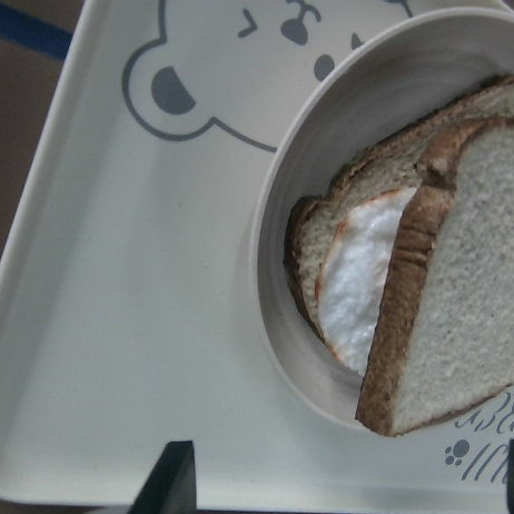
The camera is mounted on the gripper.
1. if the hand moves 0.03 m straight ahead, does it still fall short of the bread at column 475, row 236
Yep.
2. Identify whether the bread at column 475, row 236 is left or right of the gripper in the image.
Right.
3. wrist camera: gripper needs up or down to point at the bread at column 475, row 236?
Up.
